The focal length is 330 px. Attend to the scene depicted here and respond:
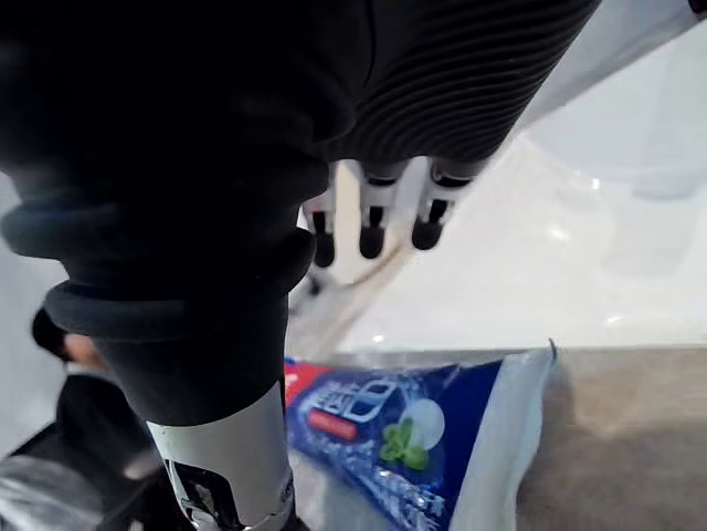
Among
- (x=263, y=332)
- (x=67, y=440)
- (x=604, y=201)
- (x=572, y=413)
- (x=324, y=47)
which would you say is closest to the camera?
(x=324, y=47)

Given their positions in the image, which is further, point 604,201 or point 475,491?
point 604,201

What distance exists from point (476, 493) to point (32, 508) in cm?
124.9

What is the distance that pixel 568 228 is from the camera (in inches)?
12.41

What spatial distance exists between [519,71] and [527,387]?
8.9 cm

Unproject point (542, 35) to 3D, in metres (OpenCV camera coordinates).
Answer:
(0.033, -0.040, 0.055)

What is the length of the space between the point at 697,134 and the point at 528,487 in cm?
28.9

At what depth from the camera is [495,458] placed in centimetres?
9.1

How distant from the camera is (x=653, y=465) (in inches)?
4.89

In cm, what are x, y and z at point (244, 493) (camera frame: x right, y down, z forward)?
(-2.3, 4.9, 7.6)

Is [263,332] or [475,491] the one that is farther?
[475,491]

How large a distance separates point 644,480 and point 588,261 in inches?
8.20

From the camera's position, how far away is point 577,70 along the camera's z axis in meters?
0.357

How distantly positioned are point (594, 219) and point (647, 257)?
0.206ft

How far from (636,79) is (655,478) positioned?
28.7 centimetres

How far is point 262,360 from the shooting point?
0.068 meters

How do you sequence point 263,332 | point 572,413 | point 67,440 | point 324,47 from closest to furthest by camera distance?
point 324,47 < point 263,332 < point 572,413 < point 67,440

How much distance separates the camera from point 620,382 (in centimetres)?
16.9

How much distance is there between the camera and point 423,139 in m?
0.079

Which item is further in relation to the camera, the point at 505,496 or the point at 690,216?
the point at 690,216

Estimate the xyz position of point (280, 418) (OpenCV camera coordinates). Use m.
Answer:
(-0.015, 0.033, 0.079)

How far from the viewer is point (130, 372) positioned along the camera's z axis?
60 millimetres

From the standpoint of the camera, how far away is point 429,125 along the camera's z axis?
74 millimetres
